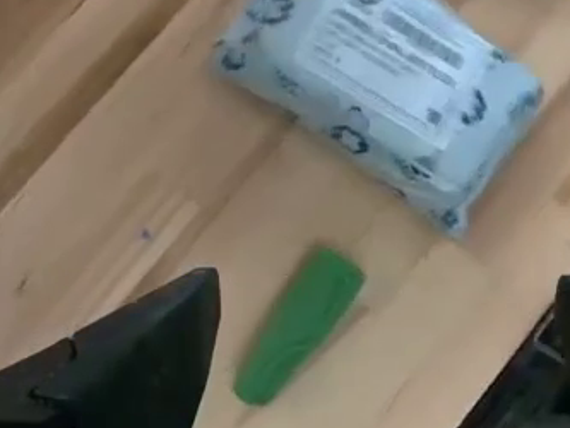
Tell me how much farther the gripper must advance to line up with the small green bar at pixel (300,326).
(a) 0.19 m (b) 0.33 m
(a) 0.19 m
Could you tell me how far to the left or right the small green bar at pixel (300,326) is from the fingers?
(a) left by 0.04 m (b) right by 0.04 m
(a) left by 0.04 m
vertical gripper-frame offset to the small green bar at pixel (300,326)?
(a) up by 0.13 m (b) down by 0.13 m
(b) down by 0.13 m
